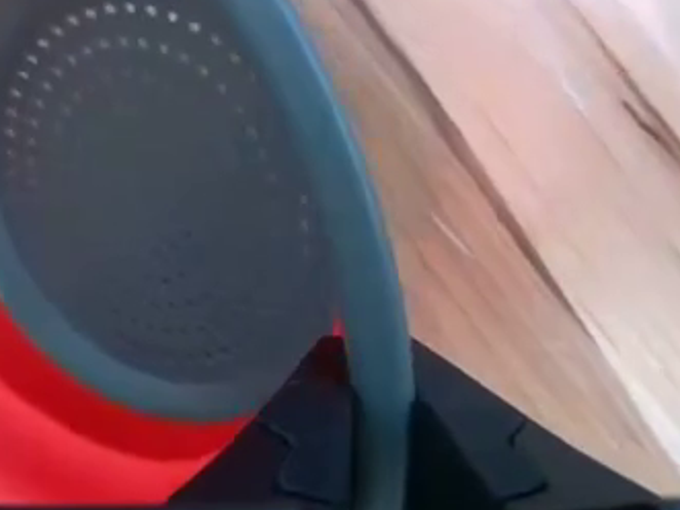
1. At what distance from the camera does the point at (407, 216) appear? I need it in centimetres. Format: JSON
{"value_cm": 16.9}
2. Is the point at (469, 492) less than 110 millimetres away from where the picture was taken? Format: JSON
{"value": true}
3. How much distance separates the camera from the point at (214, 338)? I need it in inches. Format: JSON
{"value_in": 6.6}
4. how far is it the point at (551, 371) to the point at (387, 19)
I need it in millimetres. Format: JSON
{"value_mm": 93}
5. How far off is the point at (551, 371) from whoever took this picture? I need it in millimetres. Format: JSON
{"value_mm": 162}
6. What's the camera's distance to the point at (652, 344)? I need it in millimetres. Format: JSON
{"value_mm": 151}
